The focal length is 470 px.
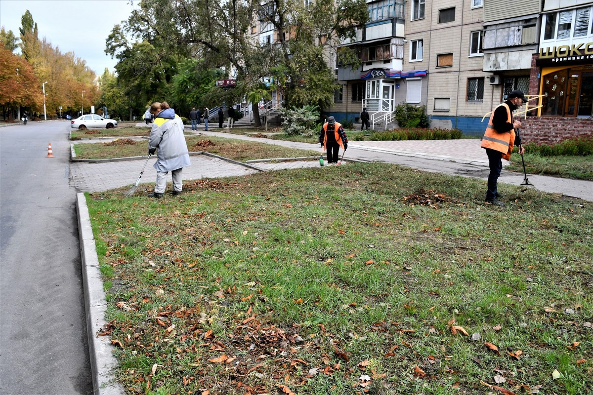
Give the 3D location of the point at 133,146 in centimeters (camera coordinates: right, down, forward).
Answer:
(-748, -233, 2159)

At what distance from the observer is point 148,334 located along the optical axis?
3.87 meters

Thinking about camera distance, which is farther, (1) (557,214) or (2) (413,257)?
(1) (557,214)

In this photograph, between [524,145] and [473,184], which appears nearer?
[473,184]

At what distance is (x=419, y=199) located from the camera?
862 cm

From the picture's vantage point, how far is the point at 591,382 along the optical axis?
3129 millimetres

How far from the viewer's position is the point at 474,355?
3.49 m

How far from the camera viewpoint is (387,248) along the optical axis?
5.84m

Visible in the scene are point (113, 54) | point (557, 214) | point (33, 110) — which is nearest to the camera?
point (557, 214)

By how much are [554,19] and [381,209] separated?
1994 centimetres

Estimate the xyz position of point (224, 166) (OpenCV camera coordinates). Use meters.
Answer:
(-2.27, -0.97, 14.73)

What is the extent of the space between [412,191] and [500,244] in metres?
3.41

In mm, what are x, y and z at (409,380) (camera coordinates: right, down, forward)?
(773, 1252, 3207)

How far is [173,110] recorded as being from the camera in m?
9.48

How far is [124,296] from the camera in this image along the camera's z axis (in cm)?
459

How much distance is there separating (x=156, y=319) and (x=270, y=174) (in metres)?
8.21

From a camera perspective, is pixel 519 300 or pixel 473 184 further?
pixel 473 184

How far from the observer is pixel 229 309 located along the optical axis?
14.0ft

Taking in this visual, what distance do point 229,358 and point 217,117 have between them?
52.9 meters

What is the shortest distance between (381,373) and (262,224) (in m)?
3.92

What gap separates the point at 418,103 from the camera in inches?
1389

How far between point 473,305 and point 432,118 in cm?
3204

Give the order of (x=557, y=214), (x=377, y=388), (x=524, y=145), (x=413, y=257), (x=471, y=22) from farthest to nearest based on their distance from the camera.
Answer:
(x=471, y=22) > (x=524, y=145) > (x=557, y=214) > (x=413, y=257) > (x=377, y=388)
